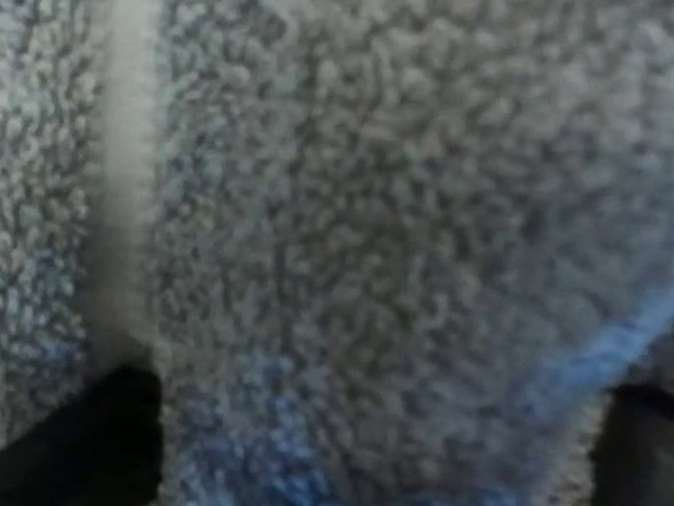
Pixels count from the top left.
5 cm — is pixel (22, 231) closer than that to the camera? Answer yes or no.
no

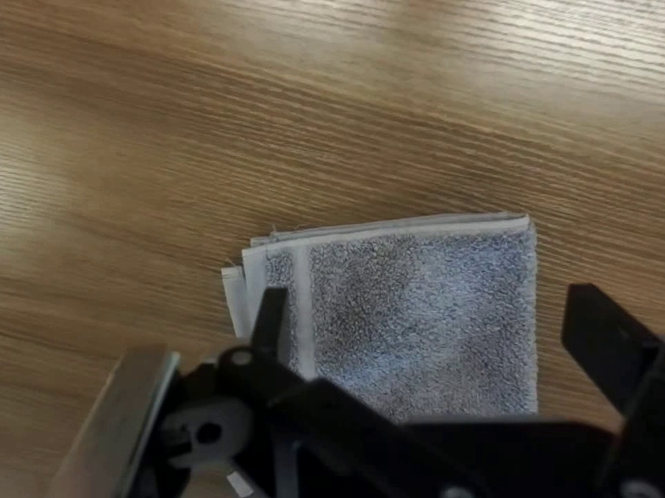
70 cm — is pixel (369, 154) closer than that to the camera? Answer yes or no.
yes

